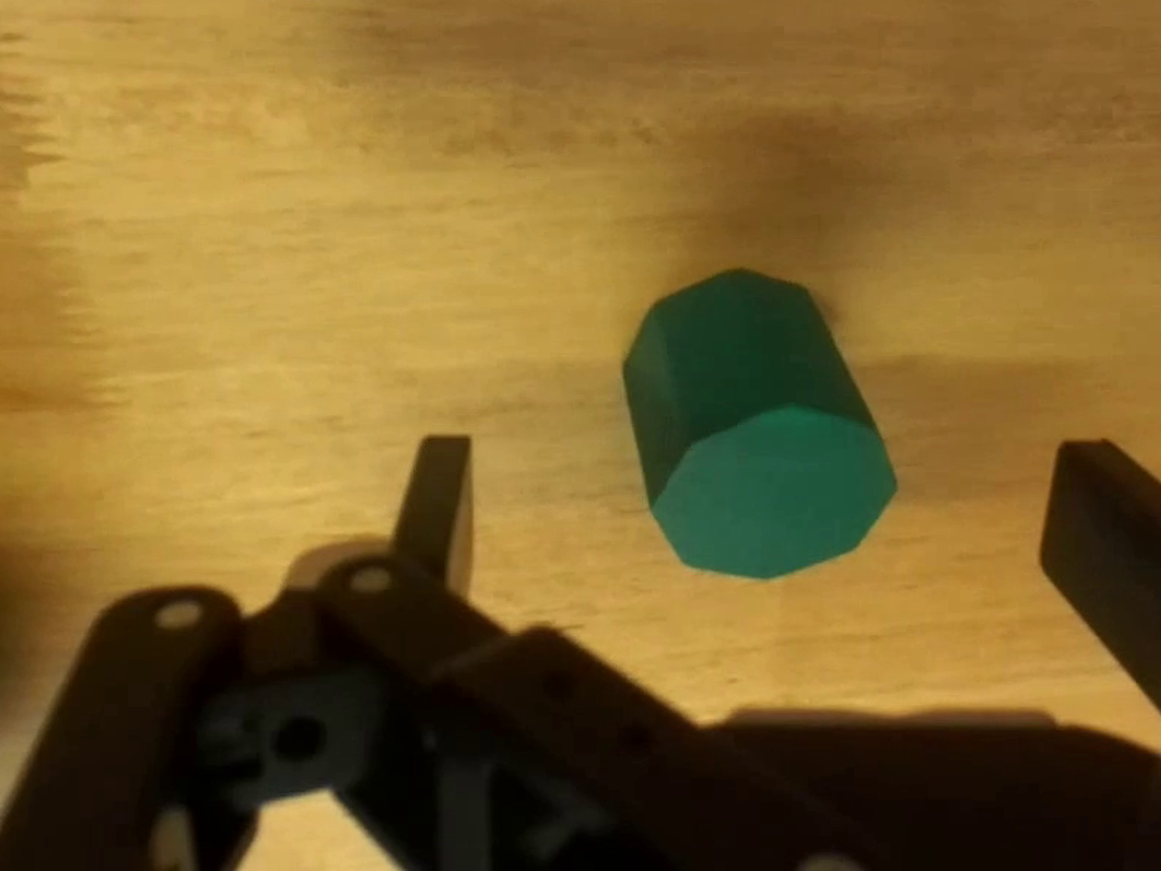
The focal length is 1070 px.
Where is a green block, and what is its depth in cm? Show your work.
Pixel: (767, 472)
Edges: (688, 287), (806, 567)
Apparent size = √((806 - 688)² + (567 - 287)²) = 304 px
Actual size ≈ 5.1 cm
Depth = focal length × actual size / apparent size = 1070 × 5.1 / 304 = 18.0 cm
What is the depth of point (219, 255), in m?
0.180
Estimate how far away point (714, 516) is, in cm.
17.0
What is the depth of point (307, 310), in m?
0.188
